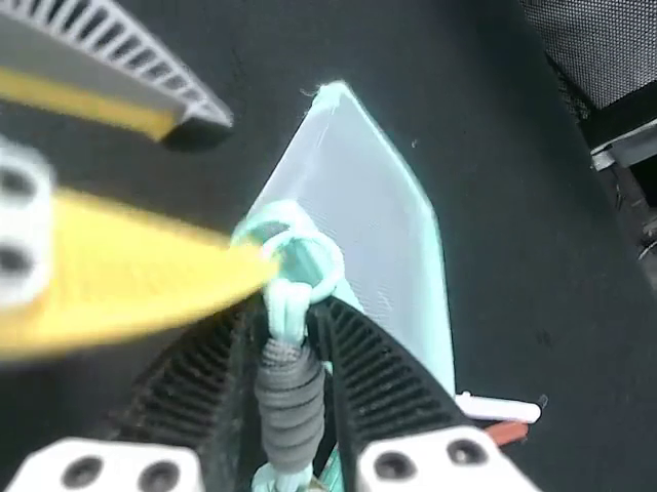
Operator: 76cm: is pixel <551, 72> farther than that from the camera?
Robot: no
Operator: How far back from pixel <36, 78> is pixel <553, 449> along the optical axis? Round it.
Robot: 26cm
Operator: Let me know the depth of pixel <100, 391>. Round it.
Robot: 26cm
Operator: How far from pixel <263, 324> is pixel <553, 449>? Round it.
Robot: 33cm
Operator: Which is the closer of the two, pixel <292, 273> or pixel <263, 324>?
Robot: pixel <263, 324>
